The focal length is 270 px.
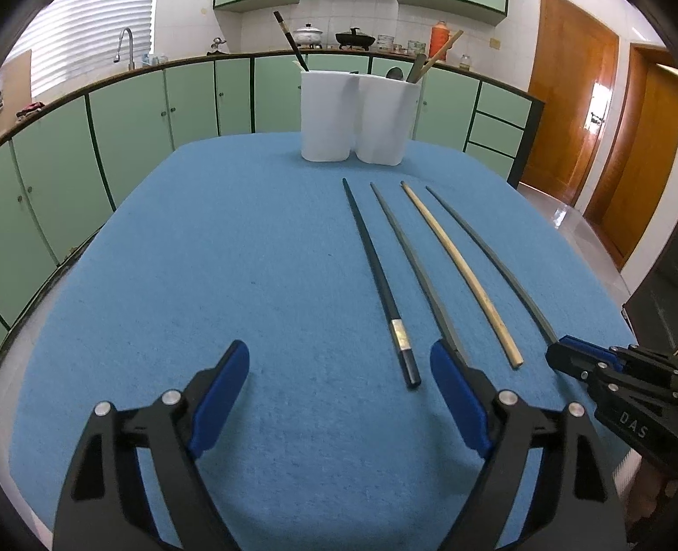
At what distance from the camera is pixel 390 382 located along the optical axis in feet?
0.429

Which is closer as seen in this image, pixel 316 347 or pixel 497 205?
pixel 316 347

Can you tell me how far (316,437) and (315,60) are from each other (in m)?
2.081

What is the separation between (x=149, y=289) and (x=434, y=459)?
20.9cm

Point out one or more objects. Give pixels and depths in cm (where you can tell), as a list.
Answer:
- white two-part holder (356, 116): 29.9 cm
- blue table cloth (208, 251): 19.3 cm
- silver band (400, 335)

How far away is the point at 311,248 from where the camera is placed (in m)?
0.204

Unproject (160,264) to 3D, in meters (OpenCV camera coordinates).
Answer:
(-0.141, -0.009, 0.179)

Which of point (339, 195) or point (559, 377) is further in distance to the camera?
point (339, 195)

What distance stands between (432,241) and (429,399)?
0.142 metres

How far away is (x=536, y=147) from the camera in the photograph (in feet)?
5.610

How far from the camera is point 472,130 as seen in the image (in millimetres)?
1444

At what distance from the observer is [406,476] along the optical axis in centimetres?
9.4

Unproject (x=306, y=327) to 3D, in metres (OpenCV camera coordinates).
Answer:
(-0.019, 0.030, 0.152)

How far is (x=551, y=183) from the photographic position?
72.63 inches

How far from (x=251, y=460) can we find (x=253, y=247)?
151 millimetres

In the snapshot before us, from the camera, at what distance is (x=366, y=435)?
4.31 inches

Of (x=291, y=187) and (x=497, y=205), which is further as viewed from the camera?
(x=497, y=205)

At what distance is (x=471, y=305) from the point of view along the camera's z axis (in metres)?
0.173
